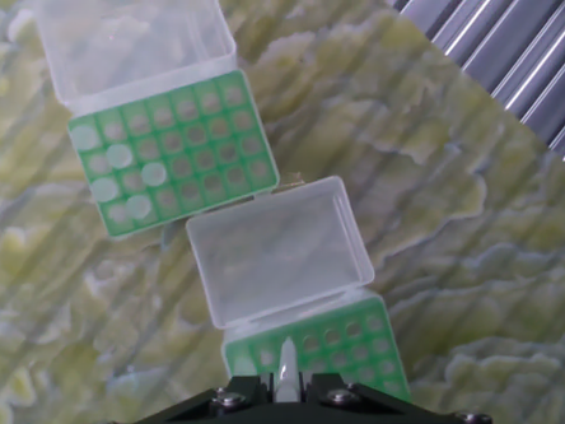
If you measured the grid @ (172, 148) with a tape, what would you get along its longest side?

About 120 millimetres

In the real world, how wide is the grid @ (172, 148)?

About 82 millimetres

